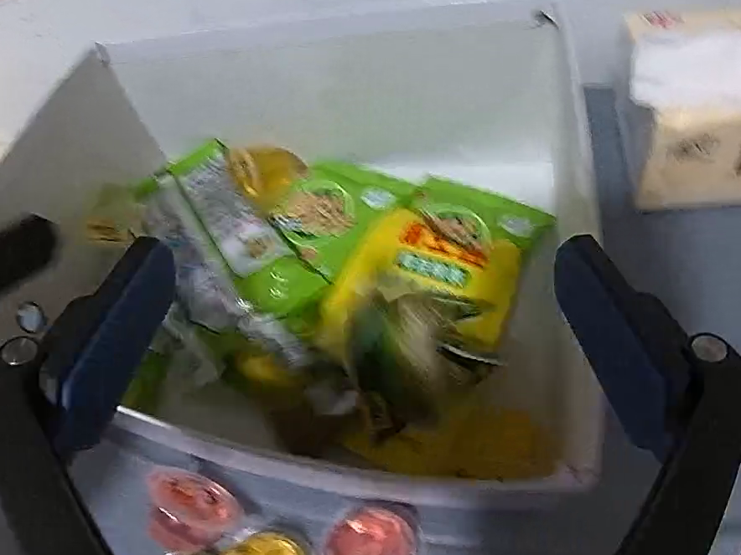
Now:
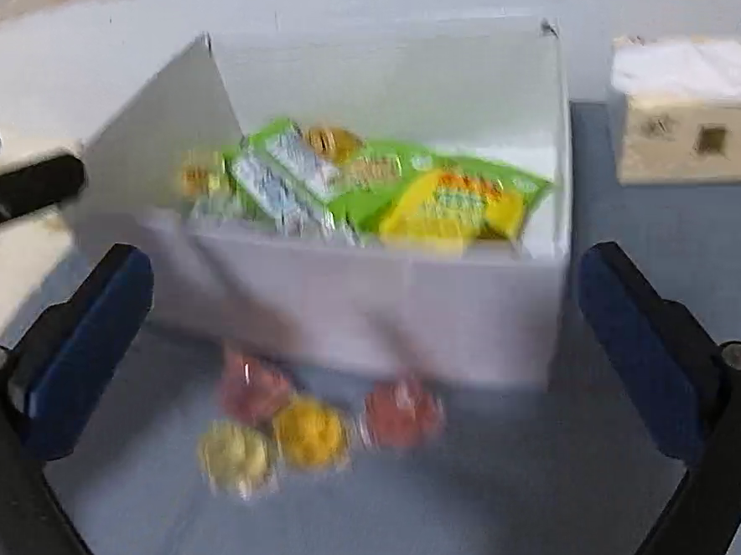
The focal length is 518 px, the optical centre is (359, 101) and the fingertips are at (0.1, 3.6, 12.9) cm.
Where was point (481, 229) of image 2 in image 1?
[462, 307]
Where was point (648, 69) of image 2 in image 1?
[681, 73]
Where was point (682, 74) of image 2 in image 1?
[726, 81]
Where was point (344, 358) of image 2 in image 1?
[300, 471]
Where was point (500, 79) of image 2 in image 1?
[479, 83]
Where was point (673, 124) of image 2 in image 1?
[712, 143]
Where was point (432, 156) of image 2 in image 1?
[393, 187]
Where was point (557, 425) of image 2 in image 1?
out of view
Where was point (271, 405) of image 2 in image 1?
[214, 529]
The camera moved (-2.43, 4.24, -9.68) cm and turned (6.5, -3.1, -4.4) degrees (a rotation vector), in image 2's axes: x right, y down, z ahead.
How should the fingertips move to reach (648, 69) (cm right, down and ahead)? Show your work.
Same point in image 1: (681, 73)
Lens distortion: significant, but it mostly cancels in the depth
Without the rotation = (681, 73) rotated by (-6.5, 3.1, 4.4) degrees = (721, 159)
Shift in y = 159 - 69 = 90 px
Pixels from centre = 159 - 101 = 58 px
Depth = (focal length · move down - pixels from centre · move ahead) / shift = (518 · 4.24 - 58 · (-9.68)) / 90 = (2196.32 - (-561.44)) / 90 = 2757.76 / 90 = 30.6 cm
Right of the camera ≈ 19.2 cm
Down from the camera ≈ -2.2 cm
Offset = (right, down, depth) - fingertips = (19.2, -2.2, 30.6) - (0.1, 3.6, 12.9) = (19.1, -5.8, 17.7) cm
If I closed now, would that point be between the fingertips? no
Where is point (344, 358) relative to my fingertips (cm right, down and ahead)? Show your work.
Same point in image 1: (300, 471)
Lens distortion: too large to triangulate
Depth by eye ≈ 26.0 cm
Right of the camera ≈ -0.8 cm
Down from the camera ≈ 14.2 cm
Offset = (right, down, depth) - fingertips = (-0.8, 14.2, 26.0) - (0.1, 3.6, 12.9) = (-0.9, 10.6, 13.1) cm
If I closed now, would that point be between the fingertips? no
